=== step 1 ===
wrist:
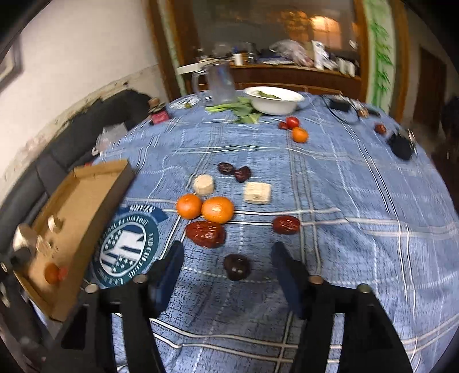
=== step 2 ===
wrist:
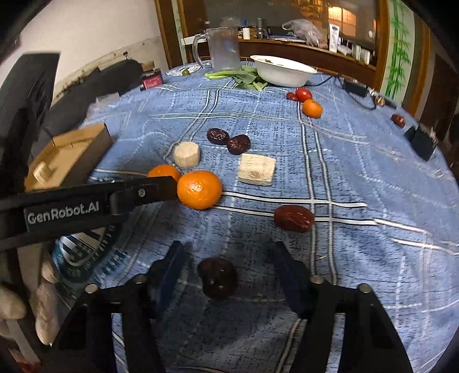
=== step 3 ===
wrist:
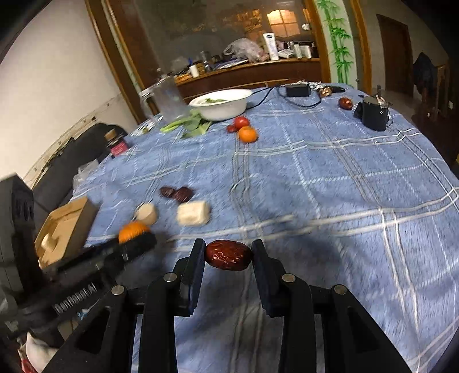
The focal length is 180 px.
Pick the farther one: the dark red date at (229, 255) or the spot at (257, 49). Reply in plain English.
Of the dark red date at (229, 255) and the spot at (257, 49), the more remote from the camera is the spot at (257, 49).

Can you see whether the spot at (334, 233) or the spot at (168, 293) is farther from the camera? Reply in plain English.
Between the spot at (334, 233) and the spot at (168, 293), the greater distance from the camera belongs to the spot at (334, 233).

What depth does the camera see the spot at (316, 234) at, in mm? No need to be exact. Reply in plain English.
The range from the camera to the spot at (316, 234) is 138 mm.

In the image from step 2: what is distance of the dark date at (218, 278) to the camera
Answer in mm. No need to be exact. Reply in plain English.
Measured from the camera, the dark date at (218, 278) is 98 mm away.

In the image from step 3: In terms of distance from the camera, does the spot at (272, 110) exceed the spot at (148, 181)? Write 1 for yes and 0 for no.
1

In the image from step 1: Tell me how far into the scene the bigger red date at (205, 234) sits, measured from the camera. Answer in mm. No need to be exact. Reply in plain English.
The camera sees the bigger red date at (205, 234) at a depth of 177 mm.

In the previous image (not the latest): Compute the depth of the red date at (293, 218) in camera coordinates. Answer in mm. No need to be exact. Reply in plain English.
The camera sees the red date at (293, 218) at a depth of 121 mm.

